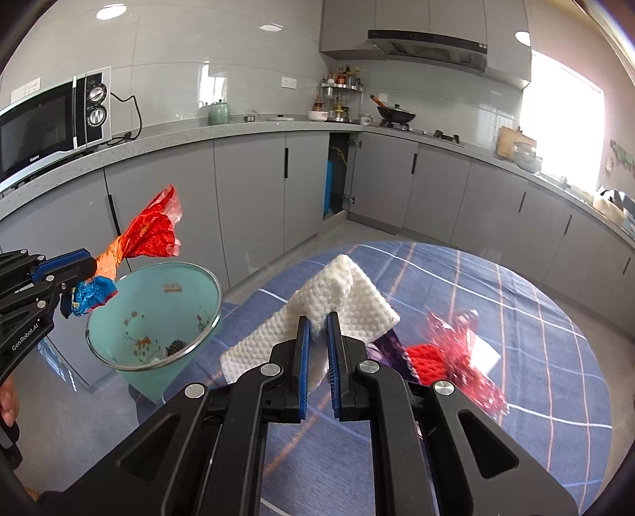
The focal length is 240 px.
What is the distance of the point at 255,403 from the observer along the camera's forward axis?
0.061 m

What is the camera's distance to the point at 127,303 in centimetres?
33.3

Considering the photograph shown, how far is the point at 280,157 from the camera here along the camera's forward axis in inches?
41.14

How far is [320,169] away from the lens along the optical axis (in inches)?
54.13

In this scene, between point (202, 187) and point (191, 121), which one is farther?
point (191, 121)

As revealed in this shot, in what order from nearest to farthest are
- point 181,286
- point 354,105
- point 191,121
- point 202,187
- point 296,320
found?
1. point 296,320
2. point 181,286
3. point 202,187
4. point 191,121
5. point 354,105

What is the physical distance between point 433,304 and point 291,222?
1.095 metres

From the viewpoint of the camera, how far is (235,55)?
1.081 meters

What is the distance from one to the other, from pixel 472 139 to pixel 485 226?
2.711ft

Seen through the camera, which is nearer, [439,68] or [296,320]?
[296,320]

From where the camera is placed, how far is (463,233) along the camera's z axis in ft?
4.957

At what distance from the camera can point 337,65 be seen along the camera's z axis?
6.058 ft

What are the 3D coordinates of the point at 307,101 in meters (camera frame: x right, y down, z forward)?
(-0.052, -1.374, 1.812)

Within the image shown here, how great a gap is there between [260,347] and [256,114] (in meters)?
1.732

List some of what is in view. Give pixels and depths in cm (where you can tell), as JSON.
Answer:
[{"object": "turquoise waste bin", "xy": [155, 318], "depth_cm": 38.6}, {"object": "folded white paper towel", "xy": [318, 310], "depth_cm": 11.8}, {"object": "red net scrap", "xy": [427, 357]}, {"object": "white dimpled paper towel", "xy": [337, 306], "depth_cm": 11.8}, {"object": "round worktop", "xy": [536, 337]}, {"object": "crumpled pink cellophane wrapper", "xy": [472, 369], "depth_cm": 17.7}]

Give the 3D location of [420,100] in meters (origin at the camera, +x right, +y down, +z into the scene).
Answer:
(0.932, -1.394, 1.662)

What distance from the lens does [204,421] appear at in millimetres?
60

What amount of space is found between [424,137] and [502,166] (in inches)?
22.19
